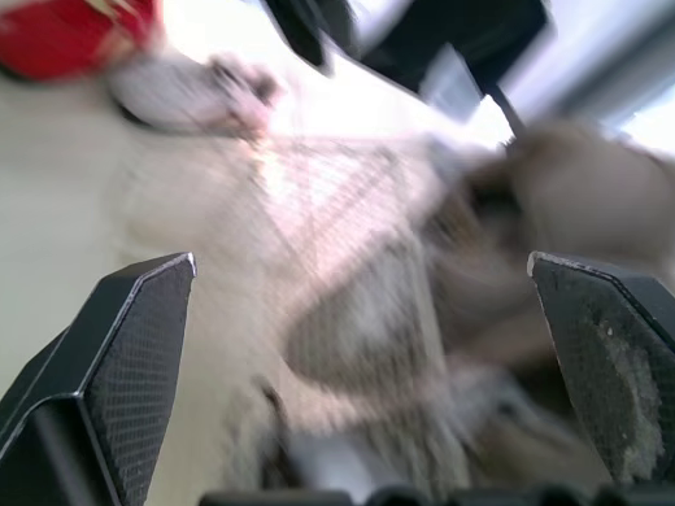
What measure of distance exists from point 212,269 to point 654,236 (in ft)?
1.020

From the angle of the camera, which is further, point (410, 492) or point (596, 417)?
point (596, 417)

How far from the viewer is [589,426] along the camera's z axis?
0.275ft

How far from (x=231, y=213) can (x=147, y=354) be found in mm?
381

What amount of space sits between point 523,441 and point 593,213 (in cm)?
8.1

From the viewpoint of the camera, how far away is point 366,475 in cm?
17.2

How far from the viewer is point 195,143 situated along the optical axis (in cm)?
47.0

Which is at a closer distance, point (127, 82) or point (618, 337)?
point (618, 337)

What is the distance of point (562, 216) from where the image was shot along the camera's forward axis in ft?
0.580

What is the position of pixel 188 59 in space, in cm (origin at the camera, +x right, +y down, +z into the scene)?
(-15.6, -20.3, 52.5)

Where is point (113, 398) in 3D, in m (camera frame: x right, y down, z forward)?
(-0.029, 0.019, 0.066)

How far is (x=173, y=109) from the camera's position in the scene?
17.02 inches

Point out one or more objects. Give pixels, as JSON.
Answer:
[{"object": "person", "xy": [435, 5]}]

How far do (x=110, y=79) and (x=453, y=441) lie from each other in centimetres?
42.3

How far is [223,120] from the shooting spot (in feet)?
1.527

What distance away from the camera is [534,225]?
0.614 feet

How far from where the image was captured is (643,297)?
0.073 metres
